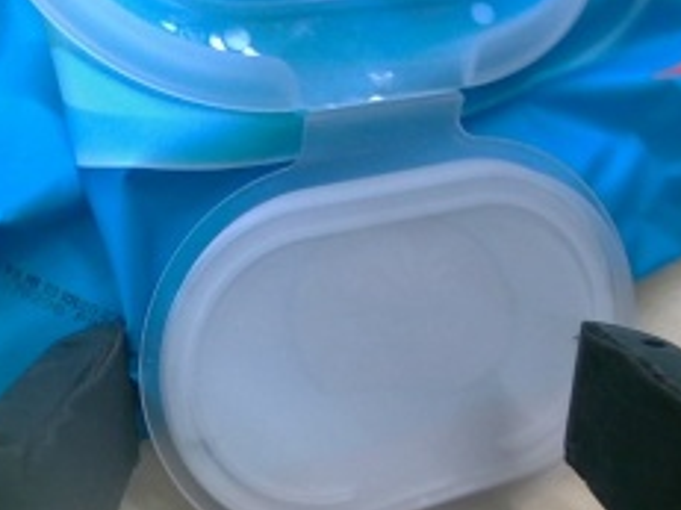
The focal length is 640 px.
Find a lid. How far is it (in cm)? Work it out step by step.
Position in the image: (240, 36)
Opposite edges: (72, 39), (558, 39)
Size in the image = 558 - 72 = 486 px
Real size ~ 7.1 cm
Depth = focal length * real size / size in the image = 640 * 7.1 / 486 = 9.3 cm
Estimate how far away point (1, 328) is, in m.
0.089
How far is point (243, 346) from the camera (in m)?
0.091
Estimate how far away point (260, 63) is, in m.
0.090
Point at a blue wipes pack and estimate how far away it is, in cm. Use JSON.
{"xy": [343, 169], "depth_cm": 9.0}
